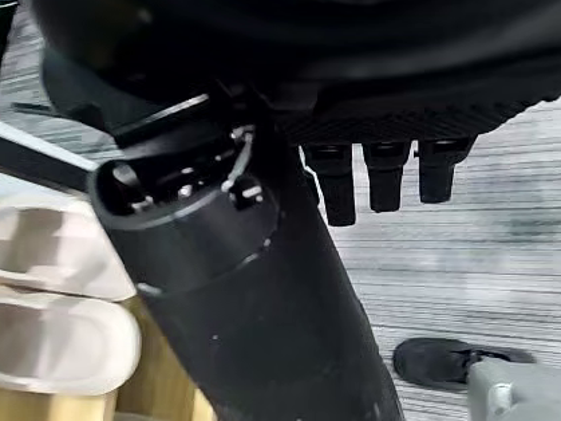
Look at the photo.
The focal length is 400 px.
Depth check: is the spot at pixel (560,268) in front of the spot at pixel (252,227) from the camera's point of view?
Nope
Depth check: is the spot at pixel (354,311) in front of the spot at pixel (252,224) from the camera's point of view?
Nope
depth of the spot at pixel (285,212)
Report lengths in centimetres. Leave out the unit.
6.9
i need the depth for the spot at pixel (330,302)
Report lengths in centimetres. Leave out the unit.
7.8
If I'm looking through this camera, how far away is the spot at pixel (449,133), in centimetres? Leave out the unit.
7.2
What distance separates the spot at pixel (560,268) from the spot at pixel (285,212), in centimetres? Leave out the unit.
60.5
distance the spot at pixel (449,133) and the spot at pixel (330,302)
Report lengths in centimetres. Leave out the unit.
3.9
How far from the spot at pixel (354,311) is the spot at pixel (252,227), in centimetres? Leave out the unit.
3.4
